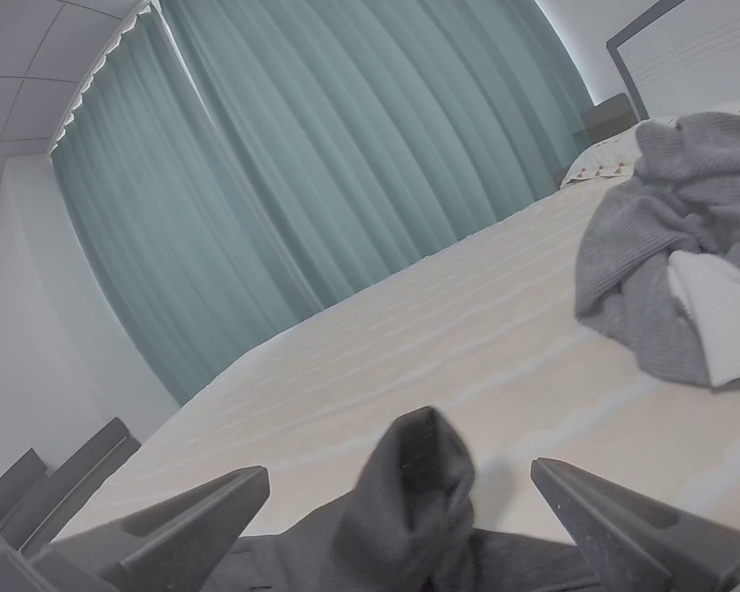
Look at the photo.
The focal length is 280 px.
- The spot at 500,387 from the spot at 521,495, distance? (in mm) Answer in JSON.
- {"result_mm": 98}
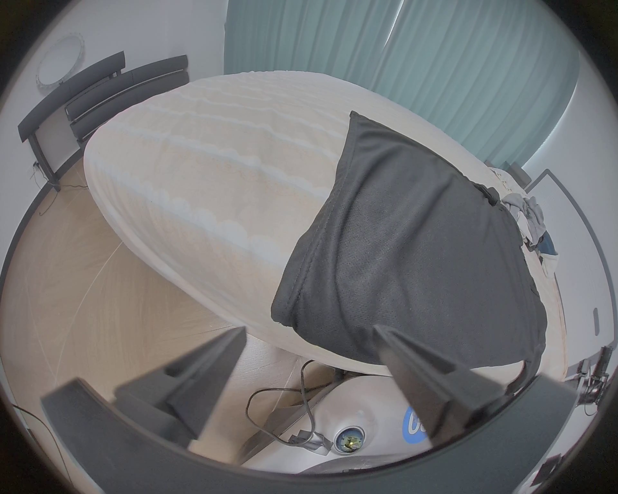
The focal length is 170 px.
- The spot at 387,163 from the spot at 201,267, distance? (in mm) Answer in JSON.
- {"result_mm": 265}
